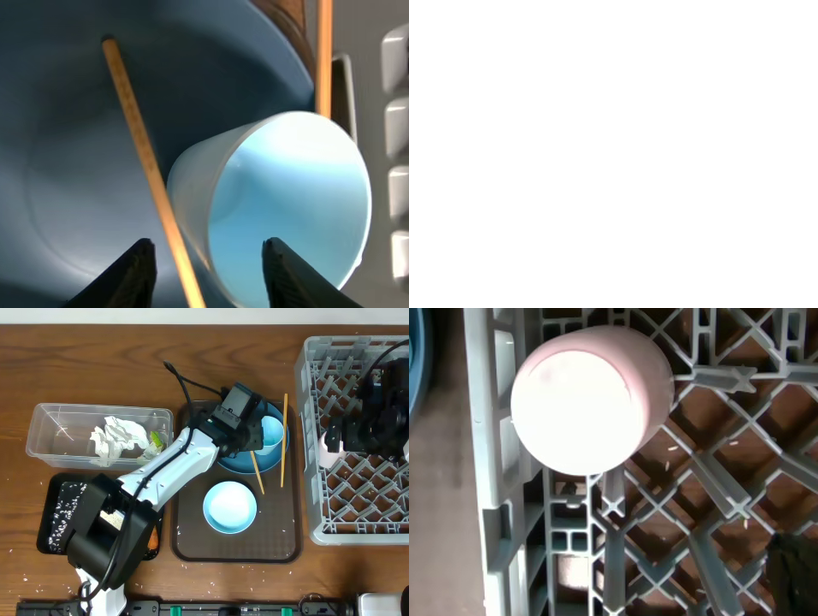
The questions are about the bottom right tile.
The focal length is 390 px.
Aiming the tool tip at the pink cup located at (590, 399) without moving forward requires 0.007 m right and 0.020 m up.
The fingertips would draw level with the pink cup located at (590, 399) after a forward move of 0.069 m.
